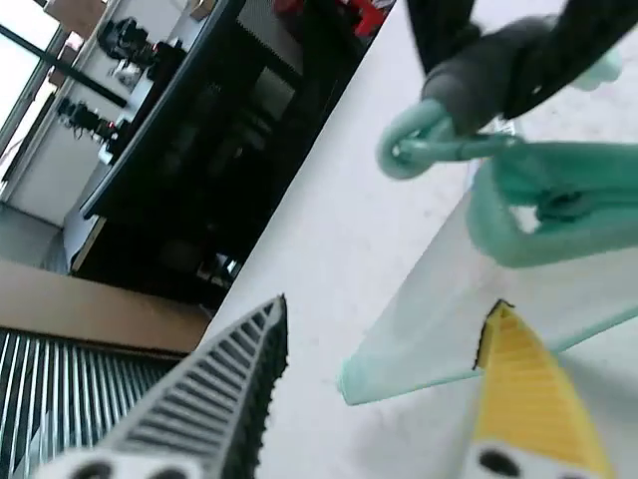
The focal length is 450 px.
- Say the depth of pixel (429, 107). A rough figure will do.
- roughly 11 cm
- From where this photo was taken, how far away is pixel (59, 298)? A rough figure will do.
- roughly 111 cm
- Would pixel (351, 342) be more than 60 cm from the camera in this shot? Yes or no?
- no
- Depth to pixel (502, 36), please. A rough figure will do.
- roughly 11 cm
